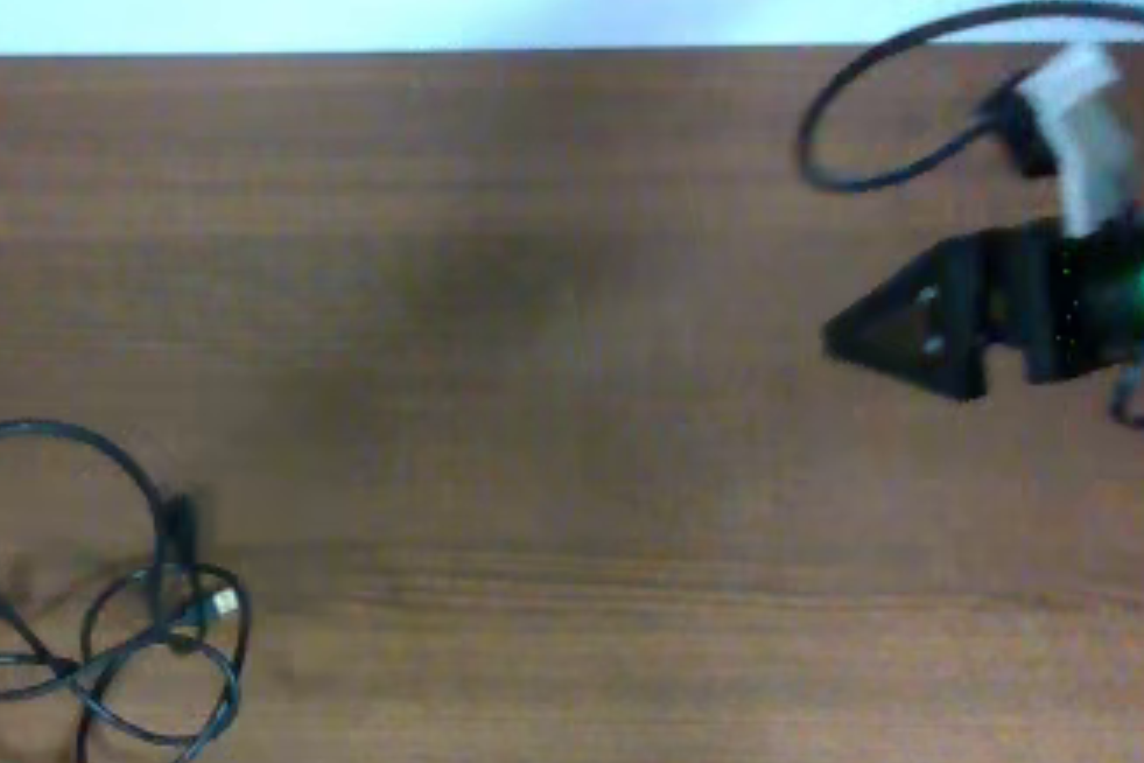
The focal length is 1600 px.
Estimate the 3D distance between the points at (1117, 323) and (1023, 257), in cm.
4.8
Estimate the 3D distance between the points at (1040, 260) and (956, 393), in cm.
6.1
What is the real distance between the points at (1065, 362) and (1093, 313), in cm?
2.4
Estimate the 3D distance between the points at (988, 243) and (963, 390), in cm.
6.1
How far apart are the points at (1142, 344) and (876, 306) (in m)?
0.106
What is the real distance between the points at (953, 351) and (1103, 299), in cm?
6.1
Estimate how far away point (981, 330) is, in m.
0.646
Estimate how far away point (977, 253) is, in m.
0.647
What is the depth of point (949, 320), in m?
0.664
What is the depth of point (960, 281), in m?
0.647
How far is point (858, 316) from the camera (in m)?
0.700
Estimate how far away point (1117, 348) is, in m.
0.659
